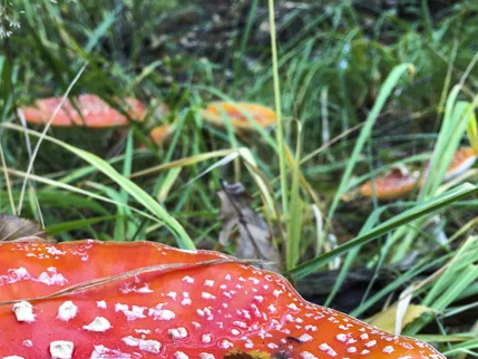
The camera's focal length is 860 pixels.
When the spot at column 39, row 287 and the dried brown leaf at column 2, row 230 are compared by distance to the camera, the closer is the spot at column 39, row 287.
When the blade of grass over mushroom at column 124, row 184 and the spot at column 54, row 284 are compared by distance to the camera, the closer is the spot at column 54, row 284.
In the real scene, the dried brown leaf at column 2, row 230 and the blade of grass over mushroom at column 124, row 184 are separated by 0.086 metres, point to point.
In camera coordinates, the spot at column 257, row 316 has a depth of 0.440 metres.
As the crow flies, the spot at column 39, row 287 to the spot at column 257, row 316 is 0.112 metres.
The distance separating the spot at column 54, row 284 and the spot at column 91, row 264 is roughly 0.023 metres.
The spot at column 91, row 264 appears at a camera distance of 0.442 metres.
